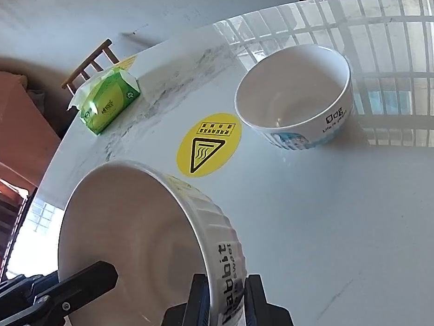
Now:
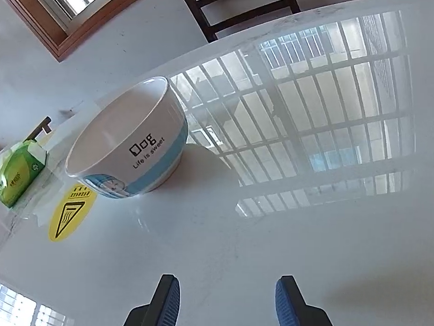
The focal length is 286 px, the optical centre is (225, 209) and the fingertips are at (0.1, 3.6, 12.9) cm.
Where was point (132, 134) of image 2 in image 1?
[330, 107]
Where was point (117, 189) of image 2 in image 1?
[298, 145]
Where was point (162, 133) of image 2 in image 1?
[346, 106]
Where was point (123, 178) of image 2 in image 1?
[310, 138]
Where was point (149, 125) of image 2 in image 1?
[341, 101]
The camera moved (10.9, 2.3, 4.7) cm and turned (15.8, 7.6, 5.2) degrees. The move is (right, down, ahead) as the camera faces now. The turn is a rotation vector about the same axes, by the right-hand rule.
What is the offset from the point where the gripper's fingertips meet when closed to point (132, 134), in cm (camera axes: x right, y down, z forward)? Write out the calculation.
Match in image 1: (330, 107)
Lens distortion: too large to triangulate
Depth by eye ≈ 17.4 cm
Right of the camera ≈ -6.0 cm
Down from the camera ≈ -4.9 cm
From the fingertips = (right, down, depth) − fingertips = (-6.0, -4.9, 17.4) − (0.1, 3.6, 12.9) = (-6.1, -8.5, 4.5) cm
Would the fingertips close on that exact spot? no
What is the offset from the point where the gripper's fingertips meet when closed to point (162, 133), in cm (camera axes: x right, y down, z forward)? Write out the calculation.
Match in image 1: (346, 106)
Lens distortion: too large to triangulate
Depth by eye ≈ 18.9 cm
Right of the camera ≈ -4.3 cm
Down from the camera ≈ -5.2 cm
From the fingertips = (right, down, depth) − fingertips = (-4.3, -5.2, 18.9) − (0.1, 3.6, 12.9) = (-4.4, -8.8, 6.0) cm
Would the fingertips close on that exact spot? no
